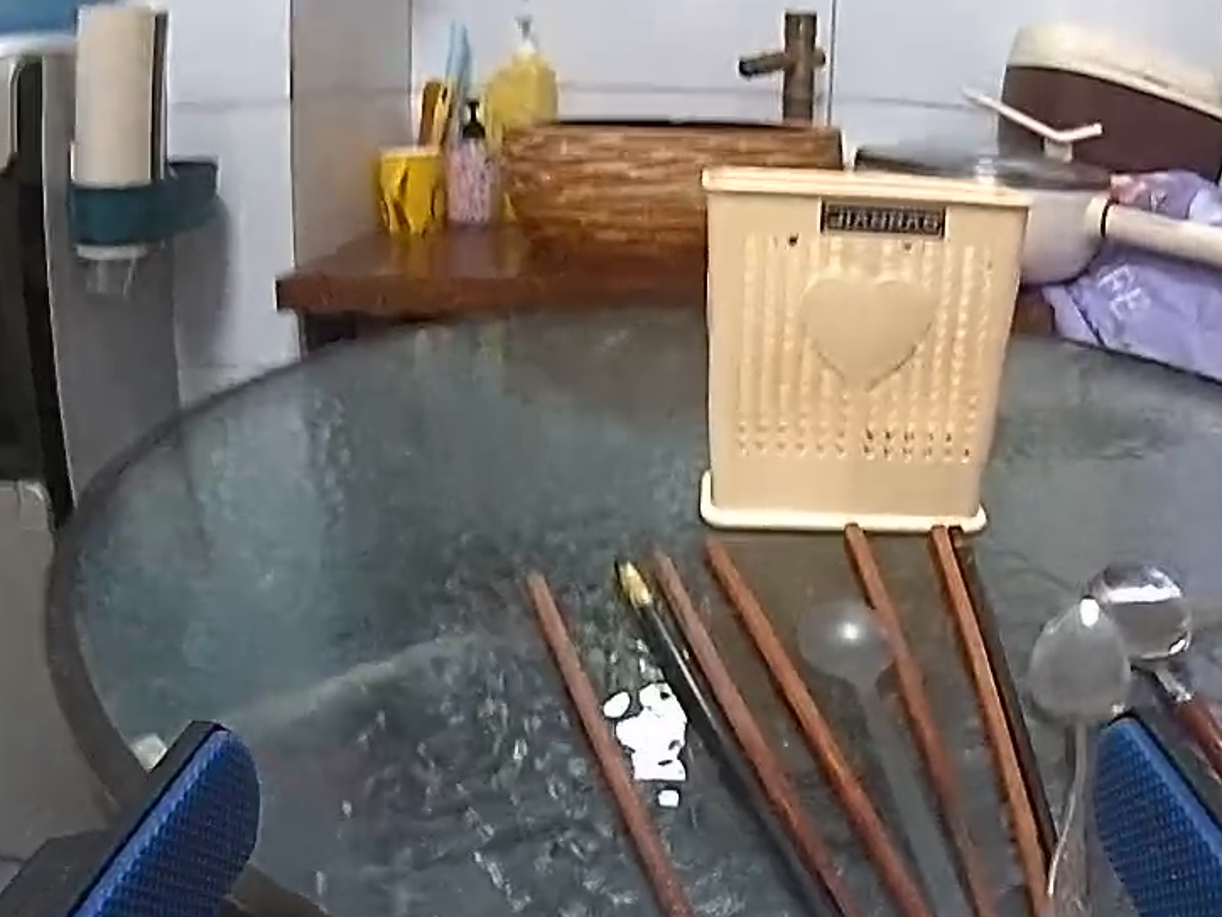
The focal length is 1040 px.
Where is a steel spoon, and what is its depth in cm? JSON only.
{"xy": [1076, 691], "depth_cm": 32.8}
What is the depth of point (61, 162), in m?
0.822
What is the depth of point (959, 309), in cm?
43.5
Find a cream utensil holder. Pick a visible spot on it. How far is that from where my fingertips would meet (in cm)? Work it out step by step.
Where the fingertips would meet: at (678, 693), depth ≈ 13.1 cm
Cream utensil holder: at (861, 350), depth ≈ 44.2 cm
Forward = object depth - fingertip depth = 44.2 - 13.1 = 31.1 cm
Right of the fingertips ≈ 7.8 cm
Down from the fingertips ≈ -6.6 cm
Total distance = √(forward² + right² + down²) = √(31.1² + 7.8² + (-6.6)²) = 32.7 cm
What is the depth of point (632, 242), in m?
1.038
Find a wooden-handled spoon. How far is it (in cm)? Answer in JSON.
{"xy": [1165, 640], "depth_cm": 35.6}
